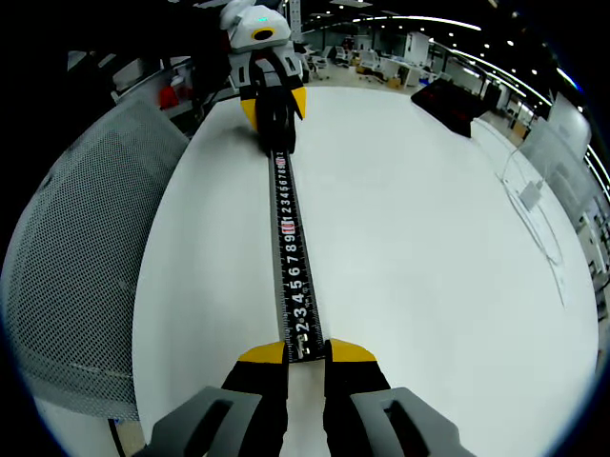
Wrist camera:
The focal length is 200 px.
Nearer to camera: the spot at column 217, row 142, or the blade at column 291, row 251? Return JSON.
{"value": "blade at column 291, row 251"}
